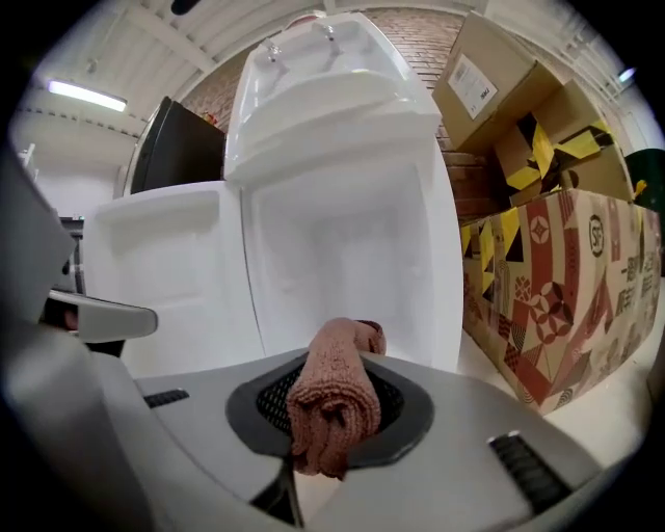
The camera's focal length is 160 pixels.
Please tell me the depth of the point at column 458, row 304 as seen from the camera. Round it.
6 inches.
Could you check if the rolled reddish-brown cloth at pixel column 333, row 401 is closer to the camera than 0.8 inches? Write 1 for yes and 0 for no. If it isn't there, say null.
0
